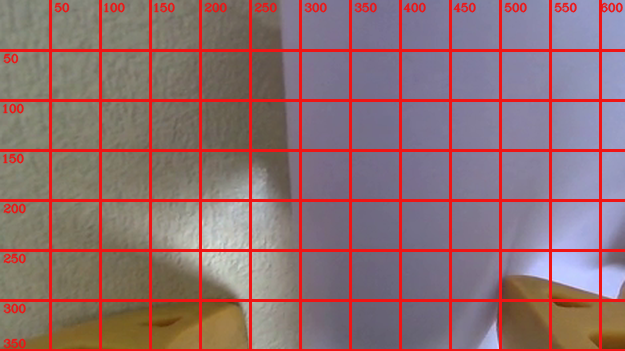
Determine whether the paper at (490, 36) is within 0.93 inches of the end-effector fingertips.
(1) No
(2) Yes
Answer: (1) No
